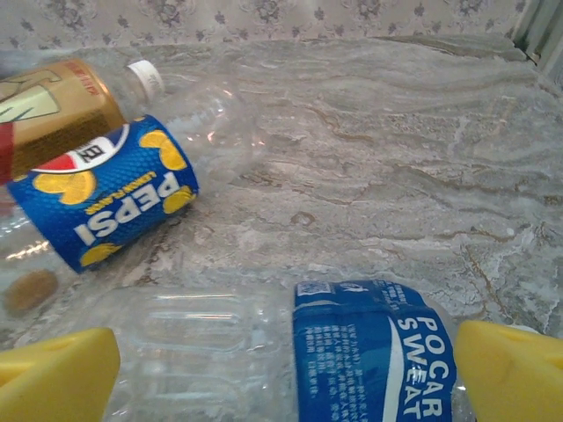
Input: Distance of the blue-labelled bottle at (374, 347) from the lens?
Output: ~103 millimetres
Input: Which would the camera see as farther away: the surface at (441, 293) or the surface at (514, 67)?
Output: the surface at (514, 67)
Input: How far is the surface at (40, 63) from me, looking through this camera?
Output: ~370 millimetres
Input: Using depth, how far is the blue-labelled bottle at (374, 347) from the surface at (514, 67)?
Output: ~352 millimetres
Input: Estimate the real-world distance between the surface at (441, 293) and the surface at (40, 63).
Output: ~445 millimetres
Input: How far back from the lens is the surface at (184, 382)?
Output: ~155 millimetres
